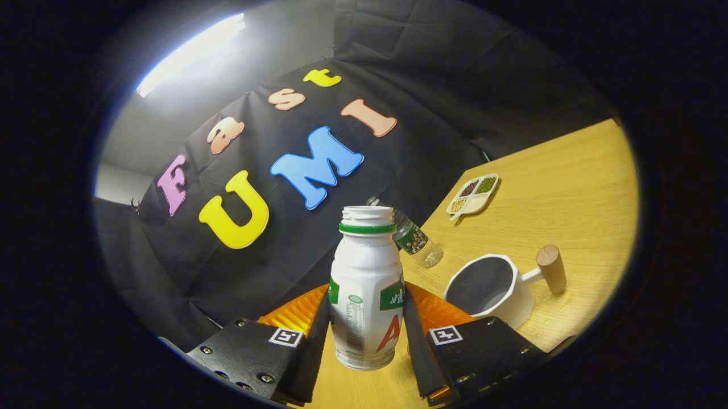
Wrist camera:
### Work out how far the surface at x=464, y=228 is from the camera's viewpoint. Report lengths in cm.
Somewhere near 37.4 centimeters.

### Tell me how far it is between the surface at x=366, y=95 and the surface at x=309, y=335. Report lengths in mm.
1171 millimeters

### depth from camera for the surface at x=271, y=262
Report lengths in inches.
Close to 24.5 inches.

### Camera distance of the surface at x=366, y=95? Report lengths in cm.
88.3 centimeters.

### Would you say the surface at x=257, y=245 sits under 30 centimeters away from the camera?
no

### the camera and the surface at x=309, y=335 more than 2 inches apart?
yes

